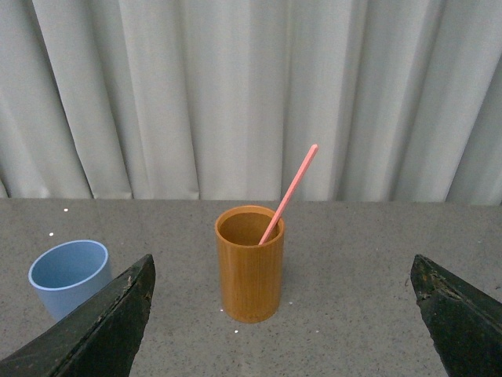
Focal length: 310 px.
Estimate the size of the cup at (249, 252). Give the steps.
True size ≈ 14.8 cm
Opposite edges: (249, 206), (249, 322)
Size in pixels = 322 − 206 = 116 px
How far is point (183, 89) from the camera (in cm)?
54.3
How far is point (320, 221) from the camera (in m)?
0.59
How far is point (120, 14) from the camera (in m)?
0.48
